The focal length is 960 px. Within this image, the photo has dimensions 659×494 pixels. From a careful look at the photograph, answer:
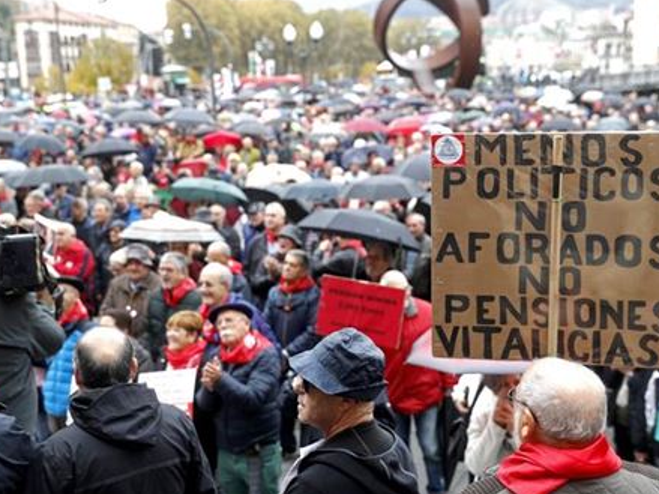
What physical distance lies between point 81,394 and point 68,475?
298 millimetres

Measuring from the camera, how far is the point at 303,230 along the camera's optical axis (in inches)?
356

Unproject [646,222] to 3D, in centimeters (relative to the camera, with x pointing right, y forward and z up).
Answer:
(117, 355, 9)

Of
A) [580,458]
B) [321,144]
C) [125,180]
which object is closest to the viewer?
[580,458]

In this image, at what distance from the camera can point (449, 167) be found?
3.70 metres

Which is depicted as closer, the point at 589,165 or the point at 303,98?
the point at 589,165

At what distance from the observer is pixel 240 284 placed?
7700 mm

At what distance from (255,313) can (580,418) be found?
314 cm

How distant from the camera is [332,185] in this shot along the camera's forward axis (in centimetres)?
1147

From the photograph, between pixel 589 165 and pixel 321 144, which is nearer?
pixel 589 165

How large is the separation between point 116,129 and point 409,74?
416 inches

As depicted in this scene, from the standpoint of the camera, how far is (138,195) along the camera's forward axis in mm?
11027

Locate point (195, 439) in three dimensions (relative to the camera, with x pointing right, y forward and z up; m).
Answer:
(-0.53, 3.79, -0.76)

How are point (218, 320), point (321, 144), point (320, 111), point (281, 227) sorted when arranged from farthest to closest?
point (320, 111) → point (321, 144) → point (281, 227) → point (218, 320)

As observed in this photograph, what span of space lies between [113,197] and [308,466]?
9.06 meters

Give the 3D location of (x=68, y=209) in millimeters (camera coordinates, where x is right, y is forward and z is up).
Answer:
(-3186, 11626, 458)

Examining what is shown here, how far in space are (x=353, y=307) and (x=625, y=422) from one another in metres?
1.81

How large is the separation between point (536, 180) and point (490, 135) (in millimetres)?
248

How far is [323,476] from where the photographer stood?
323 centimetres

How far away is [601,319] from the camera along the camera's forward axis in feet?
11.9

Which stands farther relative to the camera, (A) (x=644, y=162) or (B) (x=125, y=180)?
(B) (x=125, y=180)

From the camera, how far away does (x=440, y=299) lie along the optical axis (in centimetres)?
380

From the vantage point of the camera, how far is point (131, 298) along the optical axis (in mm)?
7238
